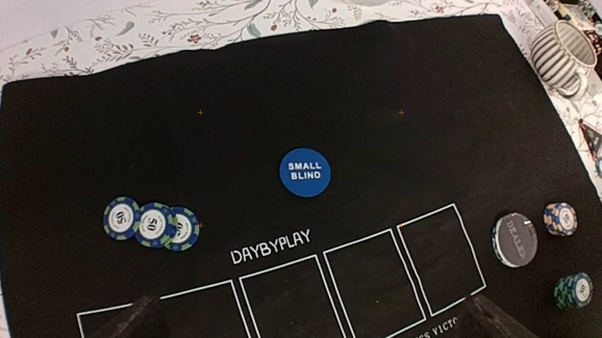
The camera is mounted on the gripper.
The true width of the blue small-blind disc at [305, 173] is 48mm.
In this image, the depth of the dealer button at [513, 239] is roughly 333mm.
